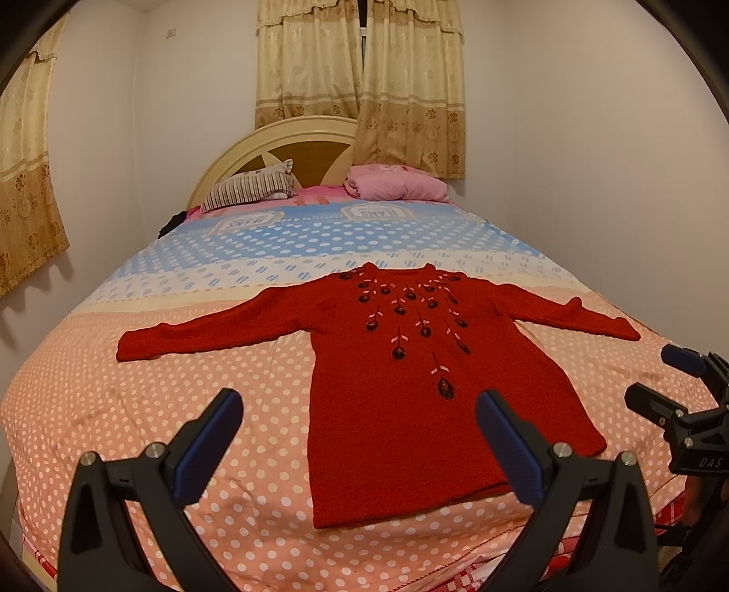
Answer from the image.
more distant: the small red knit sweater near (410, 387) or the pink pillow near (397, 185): pink pillow
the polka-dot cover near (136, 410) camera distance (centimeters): 26.6
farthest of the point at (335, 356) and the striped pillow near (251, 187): striped pillow near (251, 187)
